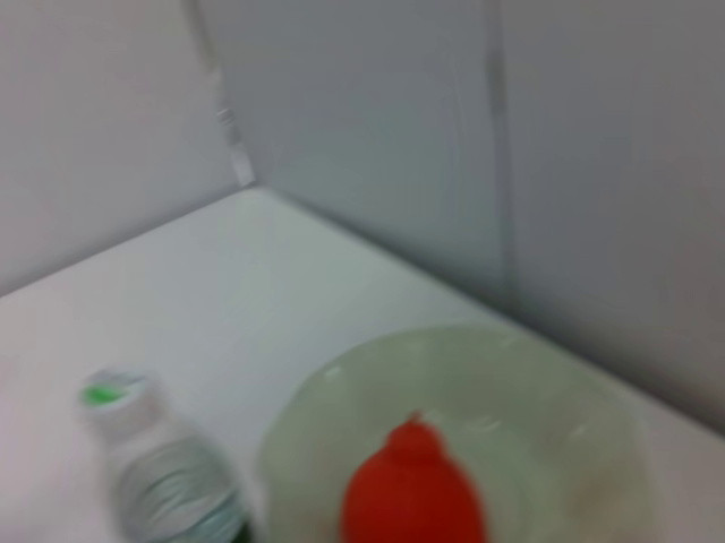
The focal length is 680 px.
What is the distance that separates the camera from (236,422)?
20.10 inches

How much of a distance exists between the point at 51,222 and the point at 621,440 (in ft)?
1.98

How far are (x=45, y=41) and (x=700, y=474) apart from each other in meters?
0.66

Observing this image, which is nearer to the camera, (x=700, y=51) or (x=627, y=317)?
(x=700, y=51)

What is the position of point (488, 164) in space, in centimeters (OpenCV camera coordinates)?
(8.9, -8.2, 51.8)

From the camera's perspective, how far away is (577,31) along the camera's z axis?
1.310 feet

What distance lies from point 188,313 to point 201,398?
12.0 centimetres

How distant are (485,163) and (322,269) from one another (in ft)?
0.70

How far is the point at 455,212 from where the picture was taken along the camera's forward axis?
0.58 meters

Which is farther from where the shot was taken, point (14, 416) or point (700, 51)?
point (14, 416)

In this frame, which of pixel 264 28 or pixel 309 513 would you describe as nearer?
pixel 309 513

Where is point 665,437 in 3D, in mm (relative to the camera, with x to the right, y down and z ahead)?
(187, 104, 438)

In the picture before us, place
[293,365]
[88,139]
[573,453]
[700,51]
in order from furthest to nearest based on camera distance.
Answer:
[88,139], [293,365], [573,453], [700,51]

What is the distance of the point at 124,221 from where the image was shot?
30.85 inches

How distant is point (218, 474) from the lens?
12.84 inches

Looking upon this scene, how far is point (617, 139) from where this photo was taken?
1.358 feet

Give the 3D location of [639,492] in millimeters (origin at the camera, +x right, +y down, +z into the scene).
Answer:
(157, 128, 404)

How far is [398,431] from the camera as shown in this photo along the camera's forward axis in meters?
0.39

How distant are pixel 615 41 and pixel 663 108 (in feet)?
0.15

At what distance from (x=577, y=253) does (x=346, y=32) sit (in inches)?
10.38

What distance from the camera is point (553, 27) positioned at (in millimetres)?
412

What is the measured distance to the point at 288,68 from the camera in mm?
670

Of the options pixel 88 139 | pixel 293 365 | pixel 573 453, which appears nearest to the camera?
pixel 573 453
